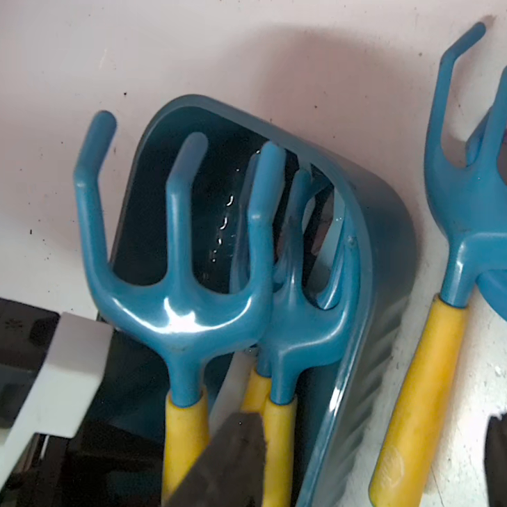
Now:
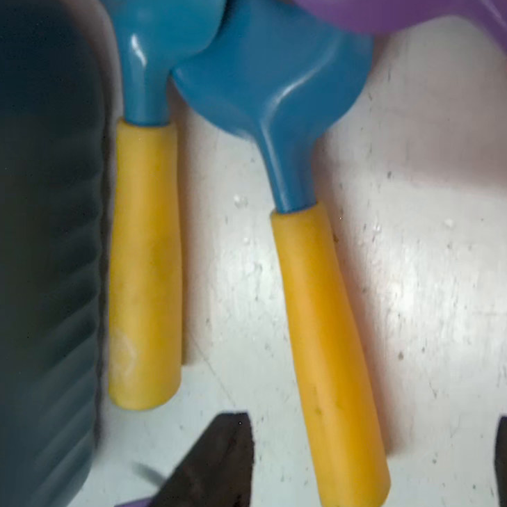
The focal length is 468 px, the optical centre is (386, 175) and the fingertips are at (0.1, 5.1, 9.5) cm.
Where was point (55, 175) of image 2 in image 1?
[383, 326]
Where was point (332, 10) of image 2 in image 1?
out of view
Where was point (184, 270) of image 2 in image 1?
[444, 414]
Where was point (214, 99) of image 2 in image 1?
out of view
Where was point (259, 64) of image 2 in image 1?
out of view
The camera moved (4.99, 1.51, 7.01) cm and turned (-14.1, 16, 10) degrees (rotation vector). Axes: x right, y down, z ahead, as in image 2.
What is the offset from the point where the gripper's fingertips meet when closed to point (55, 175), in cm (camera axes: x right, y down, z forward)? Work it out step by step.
In image 1: (383, 326)
Lens distortion: small
With the camera's turn undone = (383, 326) rotated by (14.1, -16, -10) degrees = (268, 218)
Parallax in x = 268 - 55 = 213 px
Pixels from centre = 268 - 386 = -118 px
Depth = (focal length * move right - pixels from centre * move ahead) / parallax = (468 * 4.99 - (-118) * 7.01) / 213 = (2335.32 - (-827.18)) / 213 = 3162.5 / 213 = 14.8 cm
Right of the camera = (x - centre x) * depth / focal length = (55 - 386) * 14.8 / 468 = -10.5 cm
Down from the camera = (y - centre y) * depth / focal length = (175 - 175) * 14.8 / 468 = 0.0 cm
Offset = (right, down, depth) - fingertips = (-10.5, 0.0, 14.8) - (0.1, 5.1, 9.5) = (-10.6, -5.1, 5.3) cm
Between the fingers? no
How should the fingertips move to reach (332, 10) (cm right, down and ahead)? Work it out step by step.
In image 1: out of view, so can't triangulate
Estimated depth: about 11.0 cm
Right of the camera: about -1.3 cm
Down from the camera: about -3.6 cm
Offset = (right, down, depth) - fingertips = (-1.3, -3.6, 11.0) - (0.1, 5.1, 9.5) = (-1.4, -8.7, 1.5) cm
Between the fingers? no
